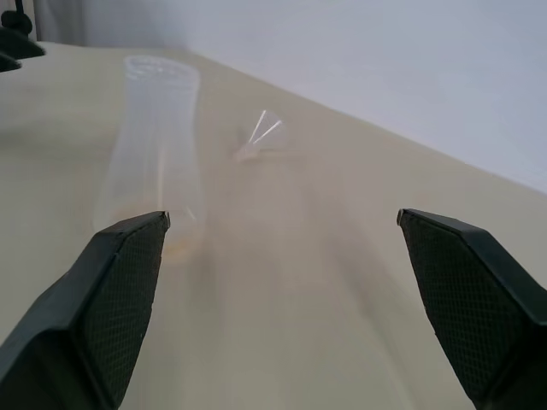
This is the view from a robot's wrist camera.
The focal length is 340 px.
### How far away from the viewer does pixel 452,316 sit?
roughly 2.9 in

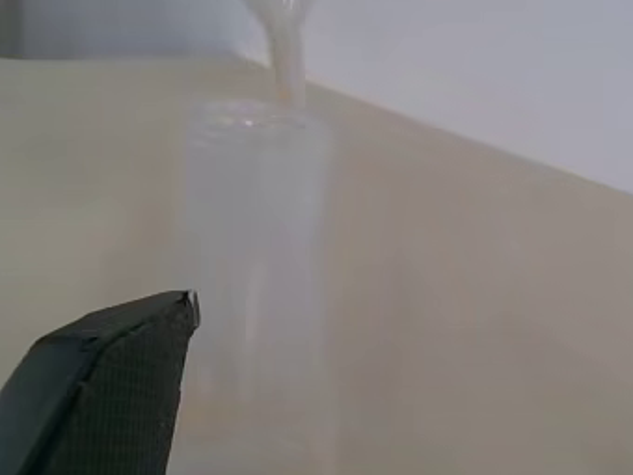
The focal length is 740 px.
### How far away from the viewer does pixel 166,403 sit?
roughly 3.7 in

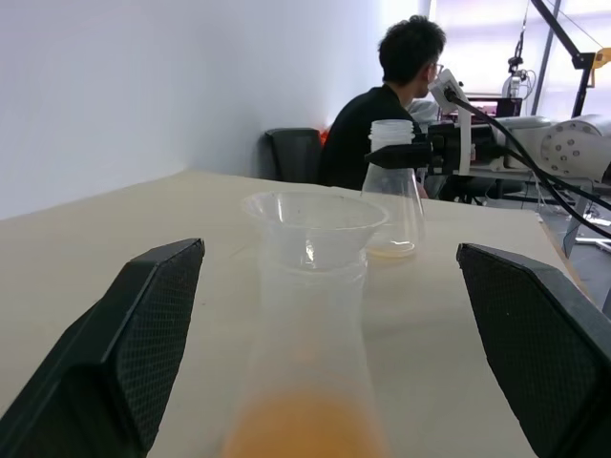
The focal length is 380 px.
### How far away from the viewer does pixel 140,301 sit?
roughly 2.6 in

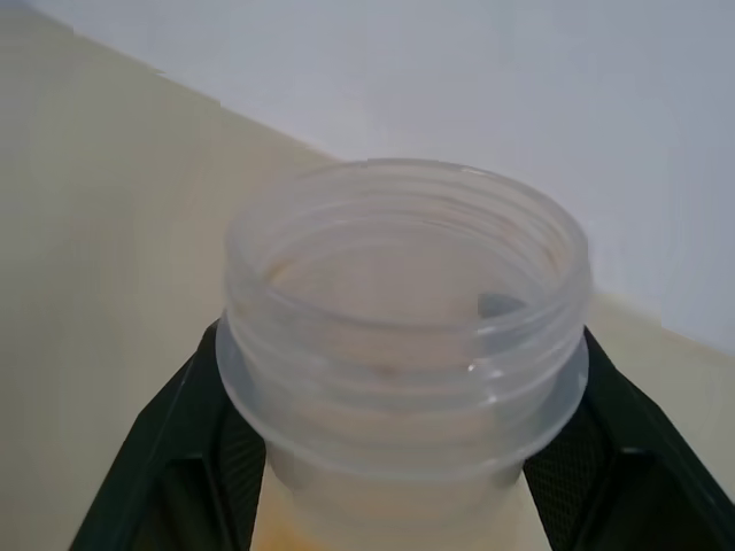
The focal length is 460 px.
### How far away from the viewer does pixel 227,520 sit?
roughly 2.5 in

